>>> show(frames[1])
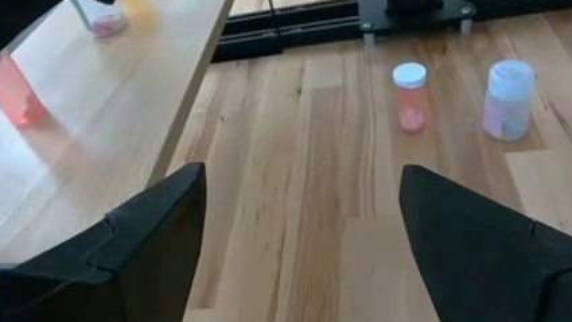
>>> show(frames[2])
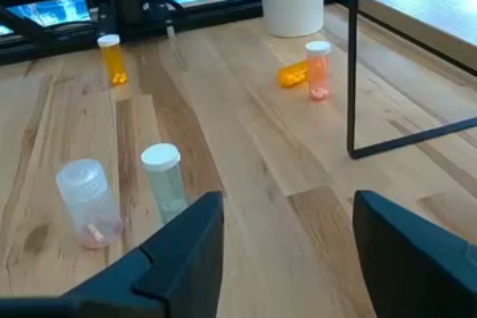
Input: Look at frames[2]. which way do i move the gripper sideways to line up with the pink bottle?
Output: right
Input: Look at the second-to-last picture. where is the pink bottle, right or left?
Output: left
